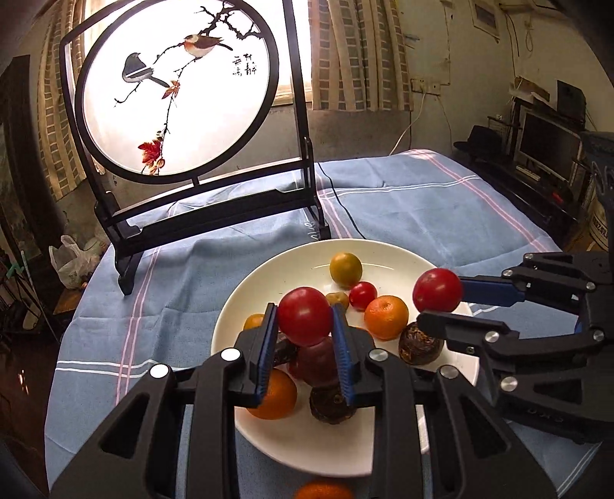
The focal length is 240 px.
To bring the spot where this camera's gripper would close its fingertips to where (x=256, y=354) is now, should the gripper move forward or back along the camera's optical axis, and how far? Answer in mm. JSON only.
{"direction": "back", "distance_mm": 52}

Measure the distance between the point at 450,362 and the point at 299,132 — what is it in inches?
13.21

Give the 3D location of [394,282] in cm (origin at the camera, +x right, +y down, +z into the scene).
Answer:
(10.7, 3.6, 26.2)

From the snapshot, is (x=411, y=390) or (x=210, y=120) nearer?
(x=411, y=390)

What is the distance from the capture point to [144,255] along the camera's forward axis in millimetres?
372

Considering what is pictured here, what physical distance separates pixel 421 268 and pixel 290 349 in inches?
6.93

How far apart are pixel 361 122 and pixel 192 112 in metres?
0.892

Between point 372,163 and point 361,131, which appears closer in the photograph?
point 372,163

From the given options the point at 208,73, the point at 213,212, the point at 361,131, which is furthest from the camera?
the point at 361,131

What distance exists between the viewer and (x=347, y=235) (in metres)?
0.351

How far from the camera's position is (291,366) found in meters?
0.175

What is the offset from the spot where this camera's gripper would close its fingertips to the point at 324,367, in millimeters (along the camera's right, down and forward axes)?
(15, 45, 19)

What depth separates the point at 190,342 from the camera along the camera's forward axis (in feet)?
0.771

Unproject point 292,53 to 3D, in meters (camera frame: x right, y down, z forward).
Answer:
(-0.014, -0.260, 0.226)

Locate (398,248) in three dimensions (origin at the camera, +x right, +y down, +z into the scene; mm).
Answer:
(114, -5, 269)

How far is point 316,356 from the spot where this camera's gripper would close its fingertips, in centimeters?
4.4

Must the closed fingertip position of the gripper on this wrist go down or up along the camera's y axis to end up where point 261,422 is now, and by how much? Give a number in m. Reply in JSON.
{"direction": "down", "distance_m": 0.104}

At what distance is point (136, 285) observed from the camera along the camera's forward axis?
1.021 ft

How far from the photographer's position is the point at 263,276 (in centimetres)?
26.4

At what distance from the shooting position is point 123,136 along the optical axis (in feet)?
0.733

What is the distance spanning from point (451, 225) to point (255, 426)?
39.7cm

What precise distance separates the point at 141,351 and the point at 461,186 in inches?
25.76

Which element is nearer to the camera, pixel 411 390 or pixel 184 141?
pixel 411 390

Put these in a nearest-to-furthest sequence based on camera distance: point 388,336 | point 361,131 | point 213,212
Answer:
point 388,336, point 213,212, point 361,131

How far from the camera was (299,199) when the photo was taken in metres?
0.370

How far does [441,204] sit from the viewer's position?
39.4cm

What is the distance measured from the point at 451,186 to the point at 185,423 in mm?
605
